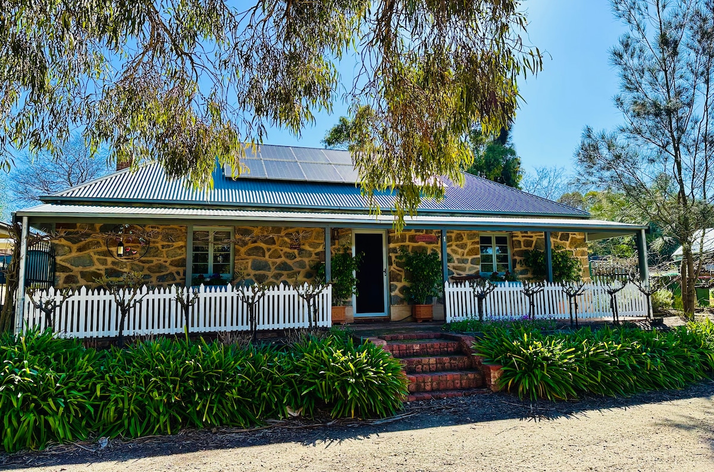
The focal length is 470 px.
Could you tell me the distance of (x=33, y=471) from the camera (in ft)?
12.6

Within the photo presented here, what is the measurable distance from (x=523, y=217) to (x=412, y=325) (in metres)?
4.65

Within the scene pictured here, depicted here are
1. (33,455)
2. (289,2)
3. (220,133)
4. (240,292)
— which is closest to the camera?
(33,455)

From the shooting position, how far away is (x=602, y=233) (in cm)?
1170

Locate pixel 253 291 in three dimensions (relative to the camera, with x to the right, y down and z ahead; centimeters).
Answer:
(-170, 91, 766)

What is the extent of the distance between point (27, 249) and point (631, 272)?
39.3 ft

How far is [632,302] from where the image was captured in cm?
980

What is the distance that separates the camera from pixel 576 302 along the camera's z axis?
908cm

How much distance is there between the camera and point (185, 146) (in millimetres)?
6312

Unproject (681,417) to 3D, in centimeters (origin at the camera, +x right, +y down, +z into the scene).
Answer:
(361, 202, 520)

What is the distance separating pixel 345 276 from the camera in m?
9.73

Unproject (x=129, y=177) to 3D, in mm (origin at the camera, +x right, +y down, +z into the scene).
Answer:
(-5120, -1319, 10531)

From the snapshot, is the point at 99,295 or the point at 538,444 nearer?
the point at 538,444

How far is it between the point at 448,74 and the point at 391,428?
377cm

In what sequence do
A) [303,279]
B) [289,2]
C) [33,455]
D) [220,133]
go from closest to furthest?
1. [33,455]
2. [289,2]
3. [220,133]
4. [303,279]

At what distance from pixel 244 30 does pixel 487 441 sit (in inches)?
206

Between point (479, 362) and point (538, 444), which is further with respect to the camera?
point (479, 362)

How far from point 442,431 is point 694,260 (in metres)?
9.85

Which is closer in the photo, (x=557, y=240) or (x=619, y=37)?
(x=619, y=37)

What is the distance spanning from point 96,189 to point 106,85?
423cm

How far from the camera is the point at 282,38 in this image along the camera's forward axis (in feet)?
18.6

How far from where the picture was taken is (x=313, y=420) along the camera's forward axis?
16.8ft

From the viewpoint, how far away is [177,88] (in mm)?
6070
